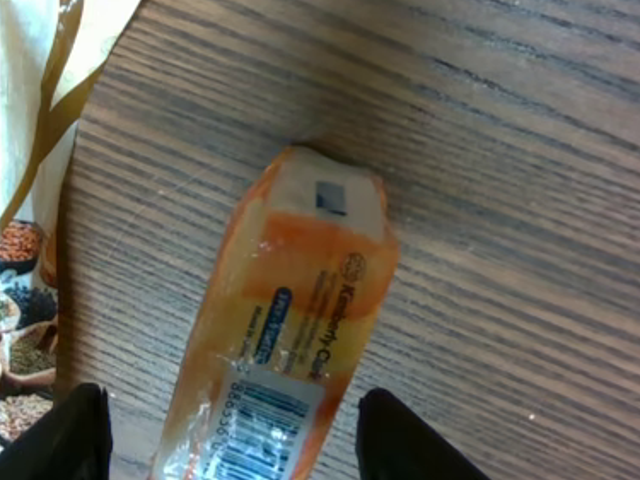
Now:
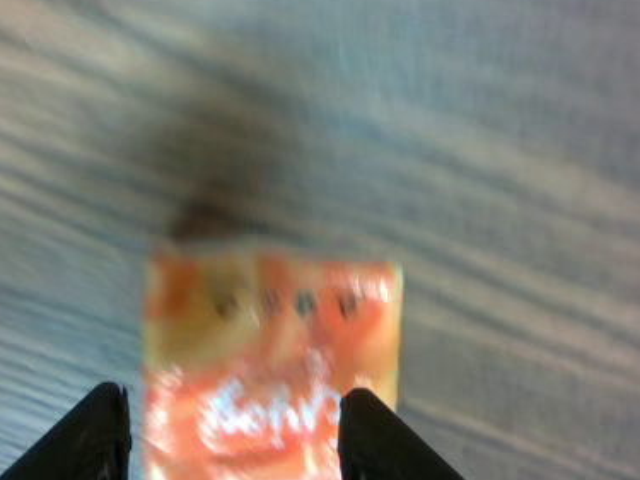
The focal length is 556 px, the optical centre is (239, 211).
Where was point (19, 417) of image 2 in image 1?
hidden
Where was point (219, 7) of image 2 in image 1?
out of view
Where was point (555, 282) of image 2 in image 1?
out of view
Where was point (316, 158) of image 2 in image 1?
out of view
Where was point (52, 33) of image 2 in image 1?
out of view
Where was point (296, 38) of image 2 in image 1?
out of view
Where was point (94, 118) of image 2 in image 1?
out of view
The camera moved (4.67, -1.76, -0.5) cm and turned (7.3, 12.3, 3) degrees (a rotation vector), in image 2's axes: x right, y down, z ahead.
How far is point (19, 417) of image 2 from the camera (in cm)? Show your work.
In image 1: hidden, so can't triangulate
Estimated depth ≈ 14.1 cm
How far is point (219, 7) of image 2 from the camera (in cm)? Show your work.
In image 1: out of view, so can't triangulate
Estimated depth ≈ 12.8 cm
